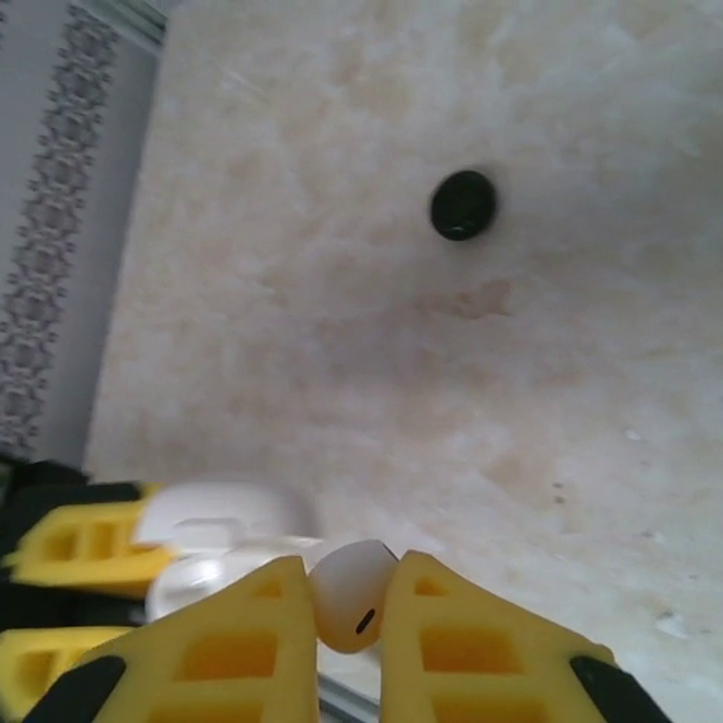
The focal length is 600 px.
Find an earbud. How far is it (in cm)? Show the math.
Pixel: (354, 592)
Edge pixels: (331, 648), (361, 540)
Size in the image = √((361 - 331)² + (648 - 540)²) = 112 px
Actual size ≈ 1.7 cm
Distance = focal length · actual size / size in the image = 600 · 1.7 / 112 = 9.1 cm
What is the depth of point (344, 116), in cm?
52.6
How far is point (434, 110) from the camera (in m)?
0.460
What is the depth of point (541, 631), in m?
0.068
